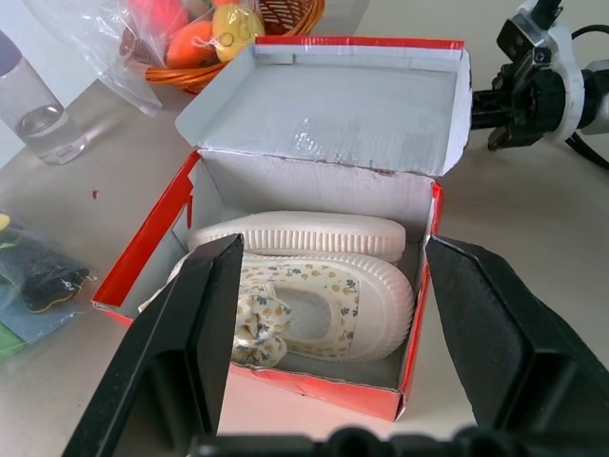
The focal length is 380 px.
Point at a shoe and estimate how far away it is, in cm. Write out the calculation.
Location: (282, 232)
Edge pixels: (202, 228), (405, 240)
Size in pixels = √((405 − 202)² + (240 − 228)²) = 203 px
Real size ≈ 15.2 cm
Depth = focal length × real size ÷ size in pixels = 380 × 15.2 ÷ 203 = 28.5 cm
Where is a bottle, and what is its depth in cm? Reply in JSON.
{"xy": [32, 113], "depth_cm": 40.9}
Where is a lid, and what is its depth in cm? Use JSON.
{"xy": [491, 319], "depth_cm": 7.0}
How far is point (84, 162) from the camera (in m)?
0.454
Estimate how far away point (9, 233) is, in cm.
33.1
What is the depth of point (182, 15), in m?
0.427
